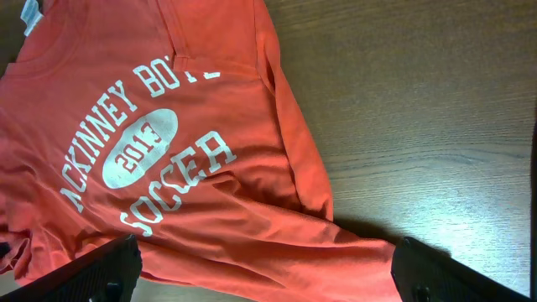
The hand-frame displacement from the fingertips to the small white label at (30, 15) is 297 mm left, 84 mm up and 304 mm forward.
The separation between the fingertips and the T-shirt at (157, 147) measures 294 mm.
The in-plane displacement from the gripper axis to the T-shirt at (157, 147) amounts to 142 mm left and 71 mm down.
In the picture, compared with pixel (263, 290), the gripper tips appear higher.
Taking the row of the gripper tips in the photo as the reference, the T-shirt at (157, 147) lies above it.
